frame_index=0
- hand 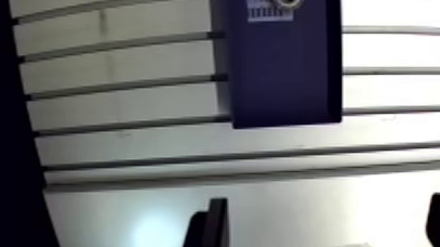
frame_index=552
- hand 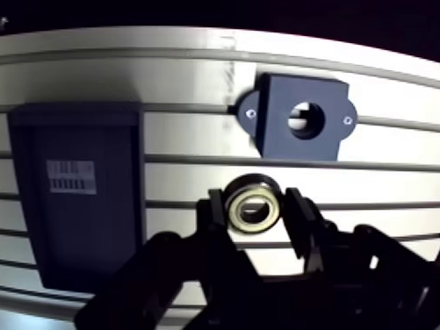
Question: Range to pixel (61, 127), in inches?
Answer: 11.4

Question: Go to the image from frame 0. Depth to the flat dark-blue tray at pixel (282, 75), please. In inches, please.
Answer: 18.5

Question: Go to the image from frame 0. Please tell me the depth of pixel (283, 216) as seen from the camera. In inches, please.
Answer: 20.7

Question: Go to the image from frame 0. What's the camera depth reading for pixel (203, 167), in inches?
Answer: 20.4

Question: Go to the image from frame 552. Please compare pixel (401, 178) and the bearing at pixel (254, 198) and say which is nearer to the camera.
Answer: bearing at pixel (254, 198)

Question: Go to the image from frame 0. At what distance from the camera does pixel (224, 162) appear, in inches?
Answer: 20.3

